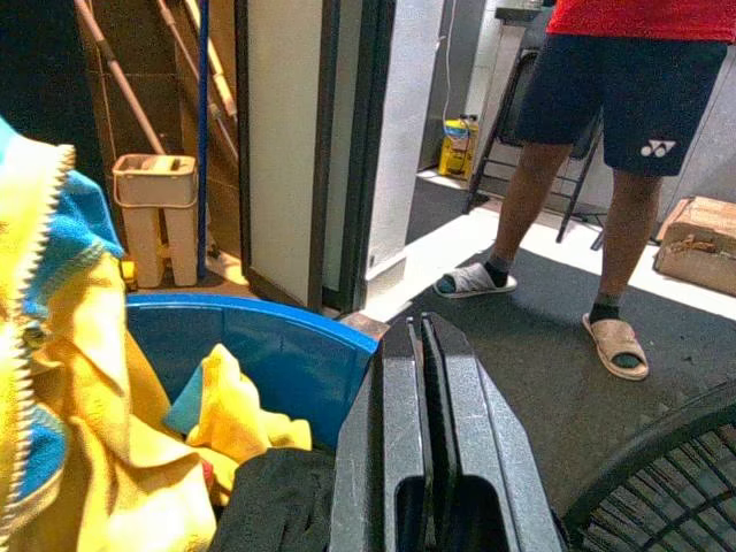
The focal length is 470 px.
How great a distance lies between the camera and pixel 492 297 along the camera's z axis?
1395mm

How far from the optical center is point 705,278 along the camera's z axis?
5.203ft

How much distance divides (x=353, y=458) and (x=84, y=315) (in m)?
0.160

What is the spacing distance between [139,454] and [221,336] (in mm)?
123

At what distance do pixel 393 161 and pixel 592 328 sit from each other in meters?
0.680

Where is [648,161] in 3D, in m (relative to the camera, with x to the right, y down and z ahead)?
(0.609, -0.239, 1.003)

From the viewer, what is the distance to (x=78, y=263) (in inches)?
7.36

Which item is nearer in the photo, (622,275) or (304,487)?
(304,487)

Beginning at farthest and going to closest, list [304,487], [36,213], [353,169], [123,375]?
[353,169] → [304,487] → [123,375] → [36,213]

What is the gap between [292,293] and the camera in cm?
118.7

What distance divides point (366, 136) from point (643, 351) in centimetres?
90.6

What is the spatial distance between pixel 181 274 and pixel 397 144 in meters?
0.696

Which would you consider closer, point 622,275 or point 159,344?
point 159,344

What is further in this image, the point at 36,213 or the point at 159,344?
the point at 159,344

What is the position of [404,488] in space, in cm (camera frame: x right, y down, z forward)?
(0.5, 3.0, 6.6)

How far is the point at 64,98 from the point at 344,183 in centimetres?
77.7

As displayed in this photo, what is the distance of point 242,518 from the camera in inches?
8.99

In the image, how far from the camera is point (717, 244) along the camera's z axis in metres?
1.534

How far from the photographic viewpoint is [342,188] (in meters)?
1.078

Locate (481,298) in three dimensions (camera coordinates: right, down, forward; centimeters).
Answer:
(34.0, 7.8, 138.3)

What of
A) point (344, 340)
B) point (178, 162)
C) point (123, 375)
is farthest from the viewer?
point (178, 162)

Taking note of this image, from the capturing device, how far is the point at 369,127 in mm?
1027

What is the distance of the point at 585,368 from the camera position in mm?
1130
